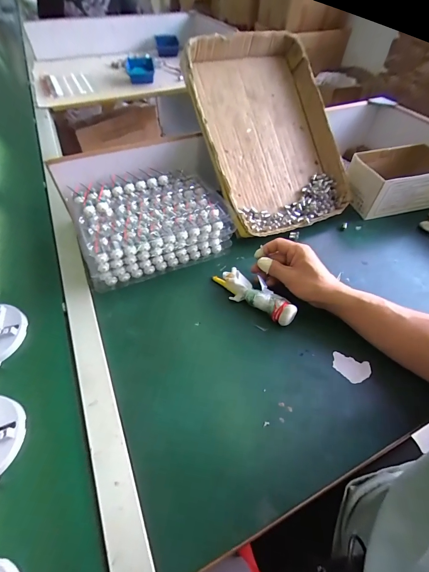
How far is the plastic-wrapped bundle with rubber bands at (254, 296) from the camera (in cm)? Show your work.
Edges: (214, 276), (291, 322)
Physical size ~ 14.9 cm
Size in the image = sqrt((291 - 214)**2 + (322 - 276)**2) = 90 px
Focal length ~ 270 px
Distance = focal length * physical size / size in the image = 270 * 14.9 / 90 = 44.7 cm
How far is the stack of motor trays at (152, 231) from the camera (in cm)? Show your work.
Edges: (79, 243), (221, 199)
Physical size ~ 28.0 cm
Size in the image = sqrt((221 - 79)**2 + (243 - 199)**2) = 149 px
Distance = focal length * physical size / size in the image = 270 * 28.0 / 149 = 50.7 cm
